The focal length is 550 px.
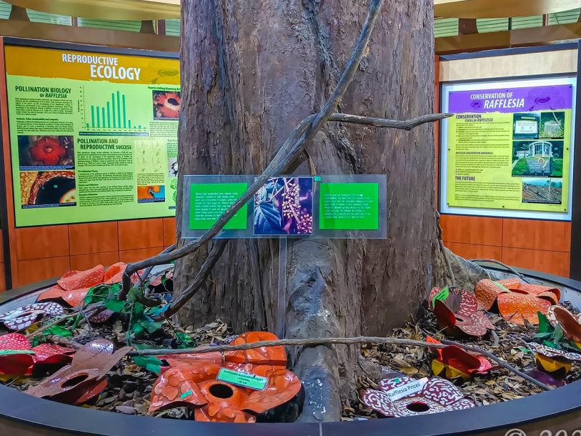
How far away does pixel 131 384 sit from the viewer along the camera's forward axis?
5.58 ft

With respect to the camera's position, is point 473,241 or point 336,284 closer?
point 336,284

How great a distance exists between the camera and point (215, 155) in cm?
220

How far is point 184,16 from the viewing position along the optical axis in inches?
90.8

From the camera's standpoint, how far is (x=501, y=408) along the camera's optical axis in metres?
1.29

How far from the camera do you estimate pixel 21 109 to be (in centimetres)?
451

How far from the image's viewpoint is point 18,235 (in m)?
4.55

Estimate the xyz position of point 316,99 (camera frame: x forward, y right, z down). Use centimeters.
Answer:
(186, 9, -40)

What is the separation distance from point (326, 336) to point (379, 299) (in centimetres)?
50

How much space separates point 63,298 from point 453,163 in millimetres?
3731

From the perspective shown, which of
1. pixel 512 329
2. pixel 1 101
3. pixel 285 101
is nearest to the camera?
pixel 285 101

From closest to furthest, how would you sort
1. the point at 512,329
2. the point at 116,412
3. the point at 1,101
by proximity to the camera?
the point at 116,412 → the point at 512,329 → the point at 1,101

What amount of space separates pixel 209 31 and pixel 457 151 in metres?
3.51

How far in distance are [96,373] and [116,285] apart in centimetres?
73

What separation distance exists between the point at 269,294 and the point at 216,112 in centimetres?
77

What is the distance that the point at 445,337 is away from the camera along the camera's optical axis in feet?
6.83

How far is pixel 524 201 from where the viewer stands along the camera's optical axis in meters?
4.76

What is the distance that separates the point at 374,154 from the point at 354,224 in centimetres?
40

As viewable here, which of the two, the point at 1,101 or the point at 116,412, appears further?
the point at 1,101

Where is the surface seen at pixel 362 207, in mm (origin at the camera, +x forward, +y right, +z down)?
(1684, 222, -32)

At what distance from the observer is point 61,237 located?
4.68 meters

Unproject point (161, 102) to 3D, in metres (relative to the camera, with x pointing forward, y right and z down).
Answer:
(4.99, -1.13, -1.02)

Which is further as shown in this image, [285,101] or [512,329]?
[512,329]
